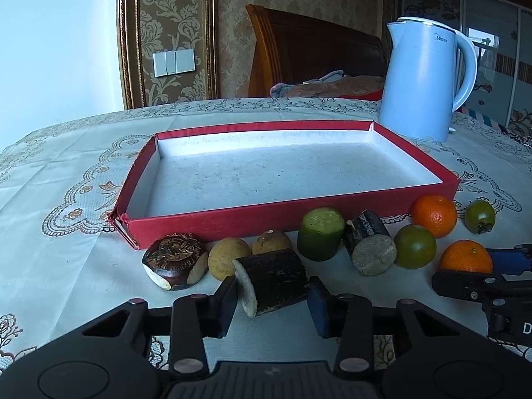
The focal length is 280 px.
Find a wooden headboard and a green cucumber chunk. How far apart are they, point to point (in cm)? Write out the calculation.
Wooden headboard: pixel (312, 46), depth ≈ 139.2 cm
Green cucumber chunk: pixel (320, 234), depth ≈ 19.1 cm
Offset in the image plane ≈ 98.7 cm
Depth offset = 139.2 − 19.1 = 120.1 cm
Total distance = √(offset in the image plane² + depth offset²) = √(98.7² + 120.1²) = 155.5 cm
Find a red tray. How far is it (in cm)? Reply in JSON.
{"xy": [233, 222], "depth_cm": 20.6}
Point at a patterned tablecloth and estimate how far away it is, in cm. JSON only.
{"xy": [48, 190], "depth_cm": 28.5}
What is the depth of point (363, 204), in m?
0.227
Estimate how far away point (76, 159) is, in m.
0.365
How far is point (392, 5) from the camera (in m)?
2.245
